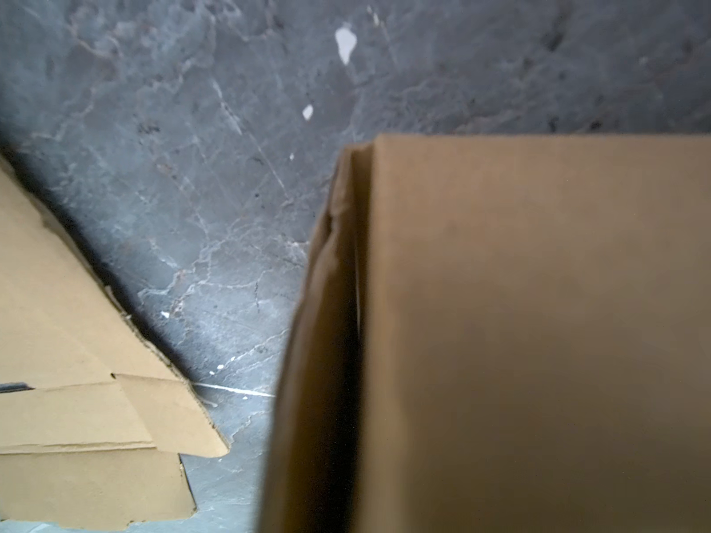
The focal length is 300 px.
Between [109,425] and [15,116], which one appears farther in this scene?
[109,425]

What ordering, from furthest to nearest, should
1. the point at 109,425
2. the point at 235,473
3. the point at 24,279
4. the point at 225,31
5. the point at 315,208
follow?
the point at 235,473 → the point at 109,425 → the point at 24,279 → the point at 315,208 → the point at 225,31

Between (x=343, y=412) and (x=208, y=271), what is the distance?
0.079 metres

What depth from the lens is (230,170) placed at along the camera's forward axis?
82mm

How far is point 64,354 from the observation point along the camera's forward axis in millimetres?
138

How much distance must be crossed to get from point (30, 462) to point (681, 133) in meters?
0.357

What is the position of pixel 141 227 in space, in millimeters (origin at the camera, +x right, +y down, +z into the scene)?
(-69, -12, 96)

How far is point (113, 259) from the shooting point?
104 millimetres

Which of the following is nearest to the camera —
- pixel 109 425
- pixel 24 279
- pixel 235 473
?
pixel 24 279

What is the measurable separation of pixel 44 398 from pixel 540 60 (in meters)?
0.255

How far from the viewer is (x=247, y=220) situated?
0.301ft

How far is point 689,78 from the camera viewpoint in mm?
64

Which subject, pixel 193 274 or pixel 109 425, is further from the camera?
pixel 109 425

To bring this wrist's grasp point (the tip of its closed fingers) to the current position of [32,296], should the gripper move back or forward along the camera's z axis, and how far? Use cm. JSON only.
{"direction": "forward", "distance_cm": 1.9}

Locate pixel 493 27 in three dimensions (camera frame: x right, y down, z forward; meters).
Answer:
(0.029, -0.047, 0.061)

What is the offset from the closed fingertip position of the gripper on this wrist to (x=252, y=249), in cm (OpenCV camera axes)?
(-3.4, -5.2, 0.2)

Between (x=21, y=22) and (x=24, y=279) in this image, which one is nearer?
(x=21, y=22)

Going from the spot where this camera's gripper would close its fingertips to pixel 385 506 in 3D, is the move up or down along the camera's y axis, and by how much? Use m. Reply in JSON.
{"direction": "up", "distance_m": 0.026}

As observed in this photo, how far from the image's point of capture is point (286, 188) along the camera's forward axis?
85 millimetres

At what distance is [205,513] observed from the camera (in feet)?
0.906

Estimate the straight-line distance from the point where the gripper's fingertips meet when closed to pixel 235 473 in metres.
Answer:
0.172

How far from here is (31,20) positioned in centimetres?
6.4

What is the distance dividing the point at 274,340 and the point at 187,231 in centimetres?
5.4

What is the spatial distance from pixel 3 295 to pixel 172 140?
103 mm

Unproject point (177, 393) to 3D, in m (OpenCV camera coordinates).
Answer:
(-0.080, 0.053, 0.136)

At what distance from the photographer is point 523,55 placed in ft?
0.207

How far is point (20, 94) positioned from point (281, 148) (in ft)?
0.216
